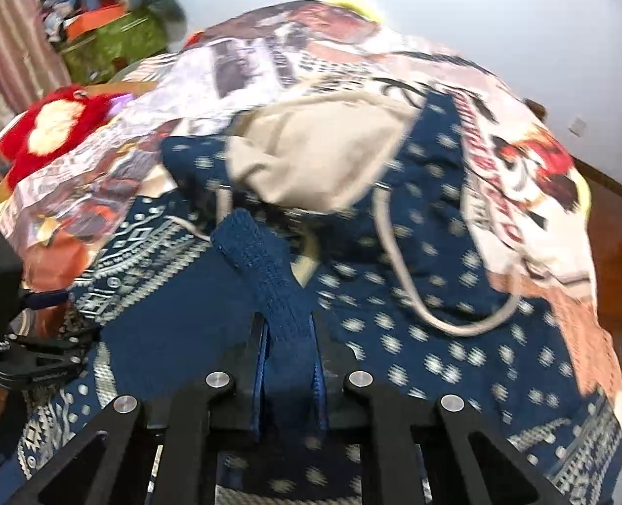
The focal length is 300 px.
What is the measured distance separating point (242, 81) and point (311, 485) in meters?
0.542

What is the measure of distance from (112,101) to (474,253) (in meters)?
0.716

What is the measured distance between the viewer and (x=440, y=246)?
214 mm

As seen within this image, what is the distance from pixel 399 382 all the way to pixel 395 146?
164mm

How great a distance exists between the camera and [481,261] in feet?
0.648

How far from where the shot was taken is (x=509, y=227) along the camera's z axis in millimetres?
269

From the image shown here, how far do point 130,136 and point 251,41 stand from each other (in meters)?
0.311

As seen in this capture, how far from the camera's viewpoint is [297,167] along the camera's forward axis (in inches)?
8.12

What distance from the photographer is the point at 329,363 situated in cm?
8.7

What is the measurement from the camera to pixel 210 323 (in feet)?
0.734

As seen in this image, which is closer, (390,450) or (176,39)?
(390,450)

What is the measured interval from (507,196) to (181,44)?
1779 mm

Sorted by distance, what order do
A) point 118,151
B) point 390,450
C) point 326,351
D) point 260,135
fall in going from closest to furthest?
point 390,450
point 326,351
point 260,135
point 118,151

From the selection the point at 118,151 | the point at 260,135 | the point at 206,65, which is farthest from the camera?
the point at 206,65

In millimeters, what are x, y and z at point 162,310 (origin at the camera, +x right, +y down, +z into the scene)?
(-127, 52, 236)

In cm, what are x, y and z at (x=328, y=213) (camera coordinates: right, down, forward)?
(1.2, -2.6, 20.0)

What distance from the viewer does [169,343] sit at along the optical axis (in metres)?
0.214

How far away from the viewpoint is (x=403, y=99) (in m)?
0.335

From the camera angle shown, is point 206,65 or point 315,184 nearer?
point 315,184

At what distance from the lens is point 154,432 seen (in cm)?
6.0

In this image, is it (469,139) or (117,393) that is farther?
(469,139)

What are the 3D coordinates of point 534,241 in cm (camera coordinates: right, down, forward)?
(25.2, -0.9, 27.2)

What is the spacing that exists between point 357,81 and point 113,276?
38.9 cm
